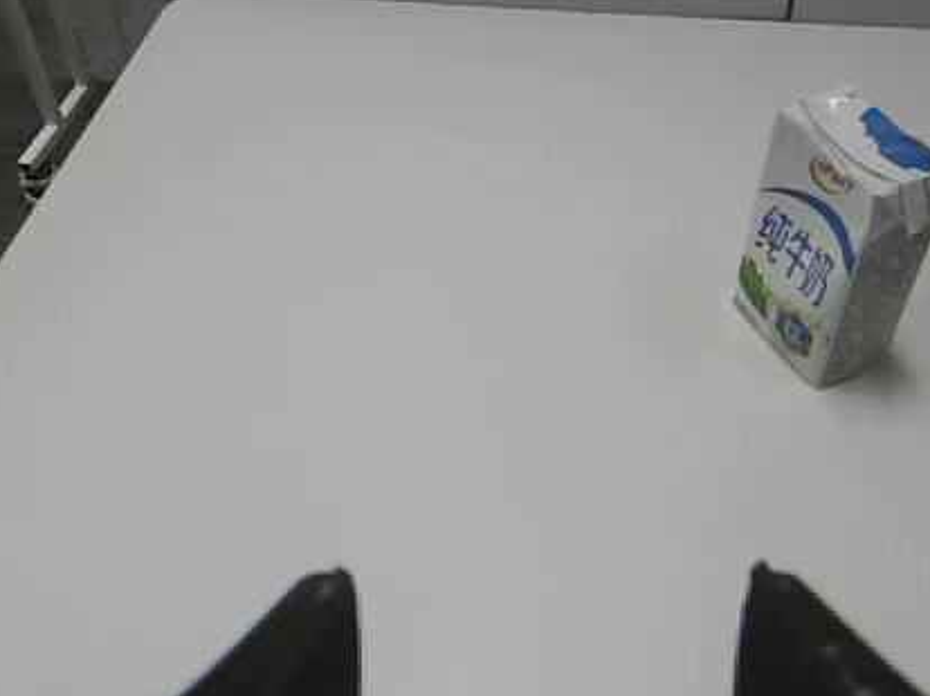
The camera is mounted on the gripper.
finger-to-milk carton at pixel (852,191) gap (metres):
0.339
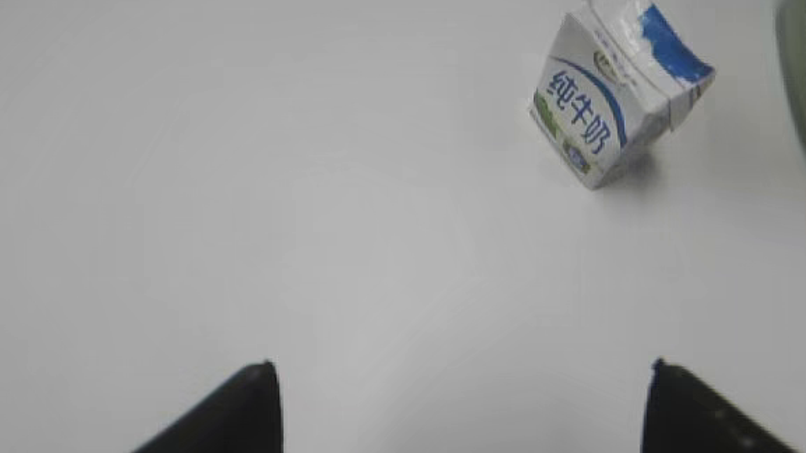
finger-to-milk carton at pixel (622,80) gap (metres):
0.227
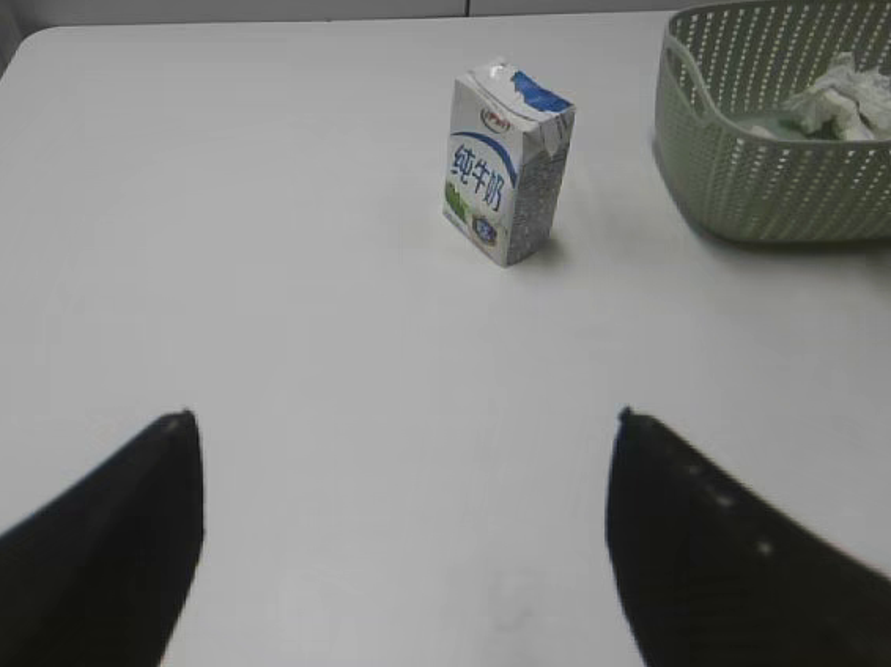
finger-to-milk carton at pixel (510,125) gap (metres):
0.331
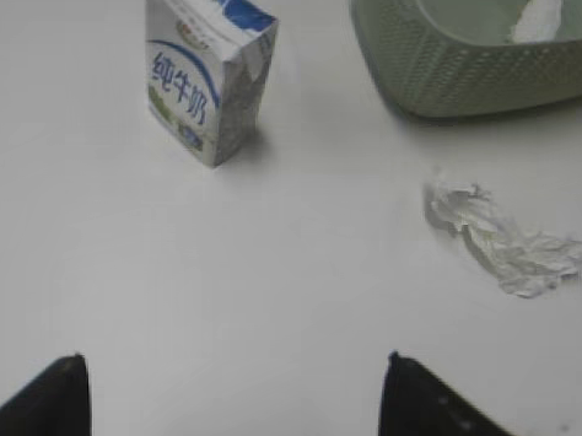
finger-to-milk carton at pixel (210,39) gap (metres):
0.227
